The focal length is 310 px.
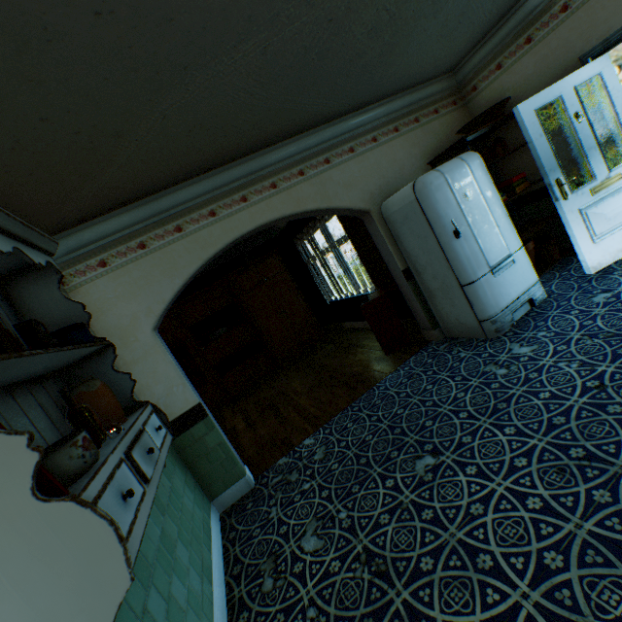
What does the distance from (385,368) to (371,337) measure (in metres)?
1.68

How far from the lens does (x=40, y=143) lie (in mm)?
1848

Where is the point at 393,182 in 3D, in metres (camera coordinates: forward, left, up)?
(4.26, -1.12, 1.76)

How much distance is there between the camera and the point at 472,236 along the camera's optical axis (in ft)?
11.6

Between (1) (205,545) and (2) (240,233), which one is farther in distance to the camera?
(2) (240,233)

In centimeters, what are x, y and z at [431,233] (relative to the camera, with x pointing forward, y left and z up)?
(358, -138, 89)

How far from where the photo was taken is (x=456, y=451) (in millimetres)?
2395

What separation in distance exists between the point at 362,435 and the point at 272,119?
331 cm

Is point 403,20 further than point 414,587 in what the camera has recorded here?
Yes

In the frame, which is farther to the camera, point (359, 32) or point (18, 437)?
point (359, 32)

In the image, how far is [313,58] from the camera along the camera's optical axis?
8.20 feet

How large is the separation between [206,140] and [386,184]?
244cm

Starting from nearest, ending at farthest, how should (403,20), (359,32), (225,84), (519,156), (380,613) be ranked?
(380,613)
(225,84)
(359,32)
(403,20)
(519,156)

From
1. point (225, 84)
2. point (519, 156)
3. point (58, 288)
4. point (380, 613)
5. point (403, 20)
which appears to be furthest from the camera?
point (519, 156)

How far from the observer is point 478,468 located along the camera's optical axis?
2.15 metres

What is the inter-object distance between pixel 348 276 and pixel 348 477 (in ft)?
15.0

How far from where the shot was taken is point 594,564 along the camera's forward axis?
139 centimetres

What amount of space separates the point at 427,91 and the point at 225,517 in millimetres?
5965

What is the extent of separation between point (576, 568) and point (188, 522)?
2471 mm

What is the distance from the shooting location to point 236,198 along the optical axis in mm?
3561

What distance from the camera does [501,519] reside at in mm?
1771

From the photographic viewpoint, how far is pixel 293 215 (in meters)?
3.82

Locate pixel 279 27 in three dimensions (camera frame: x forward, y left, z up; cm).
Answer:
(201, 20, 183)
